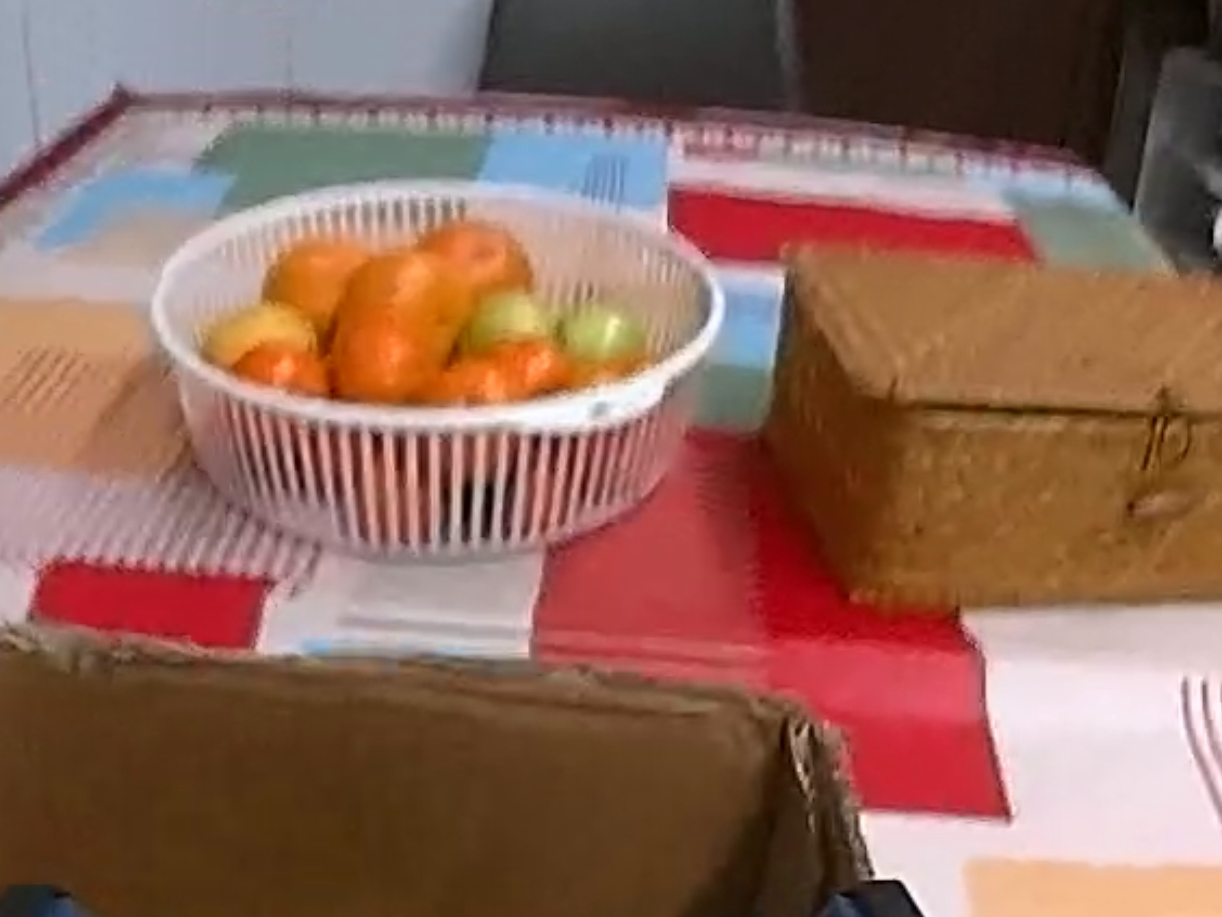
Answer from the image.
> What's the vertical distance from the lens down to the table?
The camera is at 12.3 inches.
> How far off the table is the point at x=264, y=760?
It's 5.0 inches up.
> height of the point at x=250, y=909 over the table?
It's 3.1 inches up.
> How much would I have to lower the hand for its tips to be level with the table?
I'd estimate 8.2 inches.
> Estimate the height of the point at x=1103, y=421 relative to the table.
Its height is 3.5 inches.
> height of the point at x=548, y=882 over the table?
Its height is 3.9 inches.
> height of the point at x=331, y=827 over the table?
Its height is 4.3 inches.
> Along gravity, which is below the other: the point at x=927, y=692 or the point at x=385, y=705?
The point at x=927, y=692 is lower.
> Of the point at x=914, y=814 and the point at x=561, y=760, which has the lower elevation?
It's the point at x=914, y=814.
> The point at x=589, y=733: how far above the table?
Its height is 5.6 inches.
